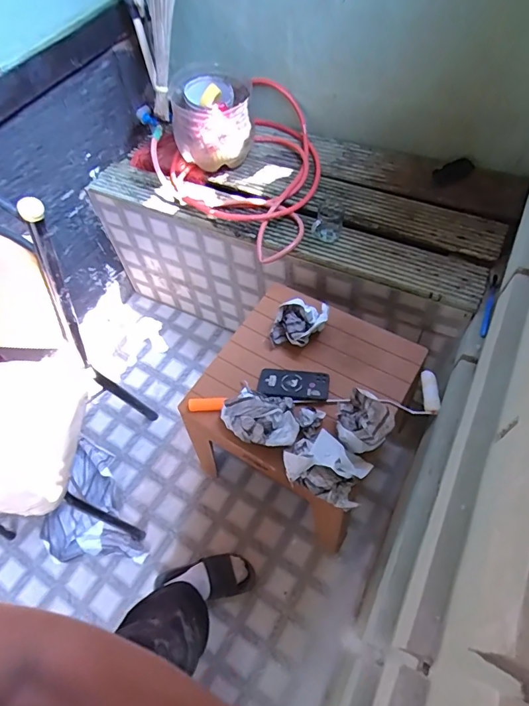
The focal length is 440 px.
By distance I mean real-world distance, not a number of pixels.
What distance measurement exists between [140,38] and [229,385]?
3.262ft

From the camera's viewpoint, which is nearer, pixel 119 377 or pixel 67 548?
pixel 67 548

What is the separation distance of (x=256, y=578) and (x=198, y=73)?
1.478 metres

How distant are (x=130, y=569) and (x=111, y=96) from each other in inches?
57.08

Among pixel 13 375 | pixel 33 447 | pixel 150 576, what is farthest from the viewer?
pixel 150 576

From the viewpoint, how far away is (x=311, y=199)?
1.272 meters

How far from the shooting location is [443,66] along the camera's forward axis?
45.27 inches

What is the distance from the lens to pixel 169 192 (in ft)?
4.696

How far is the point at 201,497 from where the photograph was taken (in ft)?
4.677

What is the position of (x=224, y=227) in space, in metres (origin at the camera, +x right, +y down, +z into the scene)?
(-0.118, -0.369, 1.295)

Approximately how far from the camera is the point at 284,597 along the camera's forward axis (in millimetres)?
1267

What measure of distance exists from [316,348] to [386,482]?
56.5 centimetres

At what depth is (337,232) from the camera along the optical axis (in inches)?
47.34

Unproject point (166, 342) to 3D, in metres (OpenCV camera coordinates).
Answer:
(-0.393, -0.044, 1.771)

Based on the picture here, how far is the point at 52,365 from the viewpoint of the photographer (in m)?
1.130

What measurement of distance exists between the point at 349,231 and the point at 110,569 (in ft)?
3.965

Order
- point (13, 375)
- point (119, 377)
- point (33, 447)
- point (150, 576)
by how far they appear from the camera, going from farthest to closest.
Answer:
point (119, 377) → point (150, 576) → point (13, 375) → point (33, 447)

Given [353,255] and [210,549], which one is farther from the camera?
[210,549]

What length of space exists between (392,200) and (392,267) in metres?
0.238

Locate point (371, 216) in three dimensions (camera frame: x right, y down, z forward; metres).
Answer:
(0.304, -0.387, 1.251)

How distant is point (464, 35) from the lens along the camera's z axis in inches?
42.43

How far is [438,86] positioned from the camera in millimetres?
1194

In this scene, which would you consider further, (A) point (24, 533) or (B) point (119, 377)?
(B) point (119, 377)
